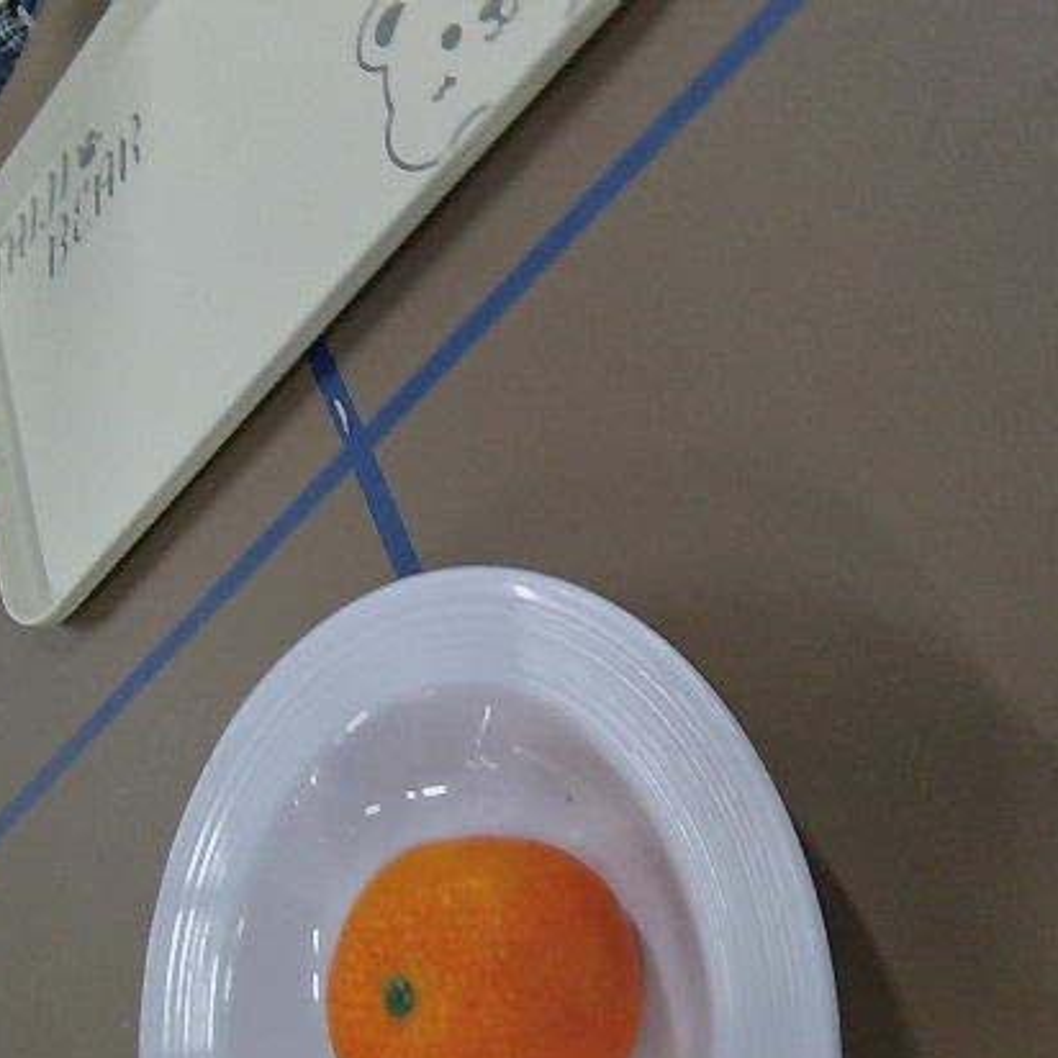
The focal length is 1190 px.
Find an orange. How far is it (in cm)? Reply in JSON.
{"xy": [484, 977], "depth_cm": 24.8}
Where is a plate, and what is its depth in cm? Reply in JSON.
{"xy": [468, 699], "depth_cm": 29.2}
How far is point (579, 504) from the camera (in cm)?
31.6
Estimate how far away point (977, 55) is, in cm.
26.7
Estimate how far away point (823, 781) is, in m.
0.257
